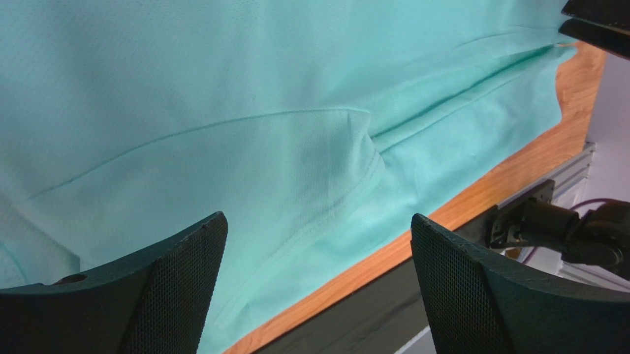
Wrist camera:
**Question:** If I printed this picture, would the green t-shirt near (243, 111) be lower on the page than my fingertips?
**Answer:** no

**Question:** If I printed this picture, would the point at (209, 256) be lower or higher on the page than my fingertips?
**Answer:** lower

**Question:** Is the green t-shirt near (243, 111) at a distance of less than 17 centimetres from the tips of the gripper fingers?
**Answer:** yes

